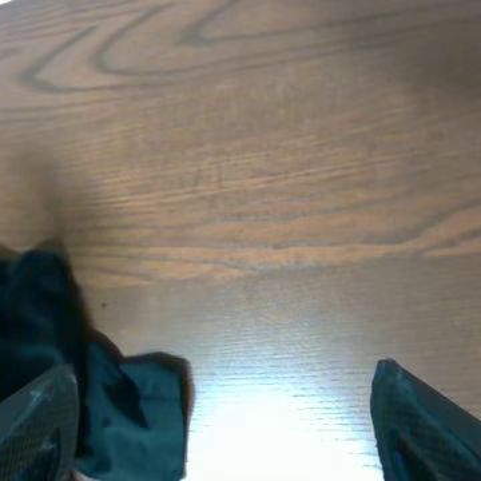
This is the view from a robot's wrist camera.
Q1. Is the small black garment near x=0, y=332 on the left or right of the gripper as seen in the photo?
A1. left

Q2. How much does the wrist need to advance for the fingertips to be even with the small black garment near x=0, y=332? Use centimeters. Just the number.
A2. 26

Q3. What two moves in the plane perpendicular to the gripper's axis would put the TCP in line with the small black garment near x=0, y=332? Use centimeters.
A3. left: 21 and down: 18

